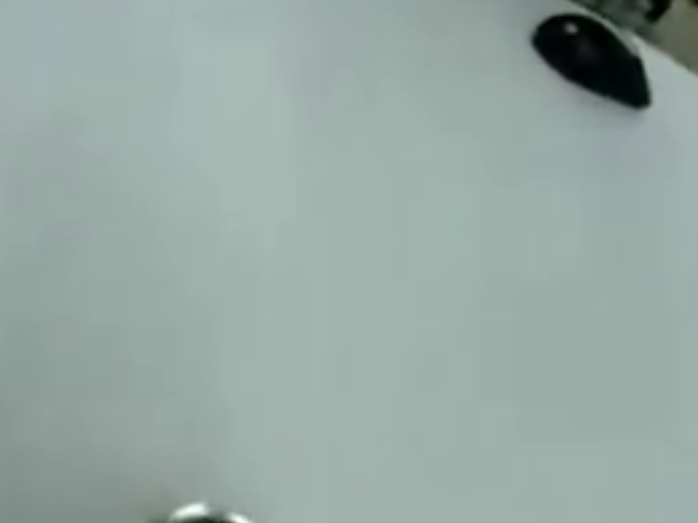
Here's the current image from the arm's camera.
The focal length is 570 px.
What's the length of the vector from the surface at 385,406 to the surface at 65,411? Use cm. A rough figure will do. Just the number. 12
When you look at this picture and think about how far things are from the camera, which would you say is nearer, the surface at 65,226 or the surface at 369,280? surface at 65,226
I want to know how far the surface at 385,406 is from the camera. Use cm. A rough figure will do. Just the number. 22
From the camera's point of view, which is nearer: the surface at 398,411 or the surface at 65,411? surface at 65,411
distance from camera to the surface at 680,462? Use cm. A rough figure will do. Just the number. 28
